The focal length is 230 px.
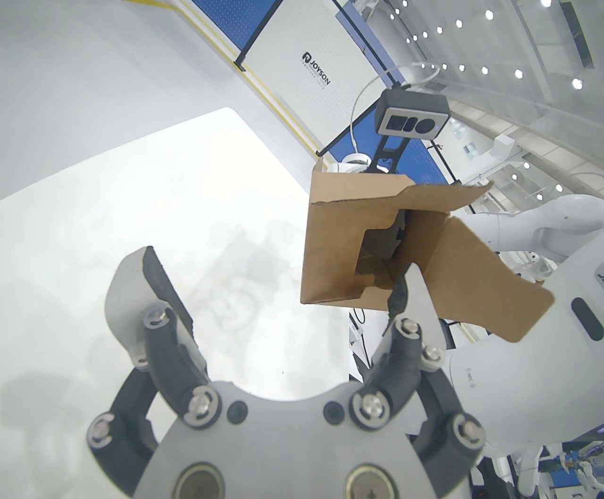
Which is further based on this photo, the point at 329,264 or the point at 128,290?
the point at 329,264

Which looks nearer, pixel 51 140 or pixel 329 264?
pixel 329 264

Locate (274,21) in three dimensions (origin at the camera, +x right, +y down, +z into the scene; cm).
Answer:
(-15.6, -248.4, 226.9)

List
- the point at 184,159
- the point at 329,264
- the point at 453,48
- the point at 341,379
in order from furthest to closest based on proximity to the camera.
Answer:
the point at 453,48 > the point at 341,379 > the point at 184,159 > the point at 329,264

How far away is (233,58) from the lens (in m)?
2.586

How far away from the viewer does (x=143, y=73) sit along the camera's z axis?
1.377 meters

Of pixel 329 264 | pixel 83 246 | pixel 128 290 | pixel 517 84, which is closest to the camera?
pixel 128 290

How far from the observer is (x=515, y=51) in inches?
128.18

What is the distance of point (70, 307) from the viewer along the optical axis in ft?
0.677

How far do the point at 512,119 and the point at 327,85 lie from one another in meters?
4.414

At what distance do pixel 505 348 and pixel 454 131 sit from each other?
587.0 cm

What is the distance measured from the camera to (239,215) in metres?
0.458

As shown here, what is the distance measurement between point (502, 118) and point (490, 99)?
18.83 inches

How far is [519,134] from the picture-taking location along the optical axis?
4032 millimetres

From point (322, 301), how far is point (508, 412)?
0.475m

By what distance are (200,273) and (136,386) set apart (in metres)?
0.275

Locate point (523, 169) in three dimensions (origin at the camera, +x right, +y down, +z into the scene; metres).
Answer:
(4.680, -1.668, 4.162)

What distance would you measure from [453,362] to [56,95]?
173.8 cm

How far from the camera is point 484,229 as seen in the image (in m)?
0.471

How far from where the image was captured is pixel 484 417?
0.387m

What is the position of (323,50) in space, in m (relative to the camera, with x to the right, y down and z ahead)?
(0.373, -2.191, 2.330)

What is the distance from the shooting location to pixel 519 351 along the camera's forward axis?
0.370 m

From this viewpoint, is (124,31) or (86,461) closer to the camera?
(86,461)
